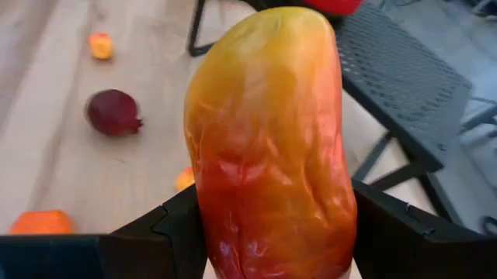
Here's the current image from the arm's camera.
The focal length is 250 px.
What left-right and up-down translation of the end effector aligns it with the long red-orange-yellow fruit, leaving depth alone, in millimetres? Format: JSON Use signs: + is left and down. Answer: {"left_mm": 5, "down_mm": -31}
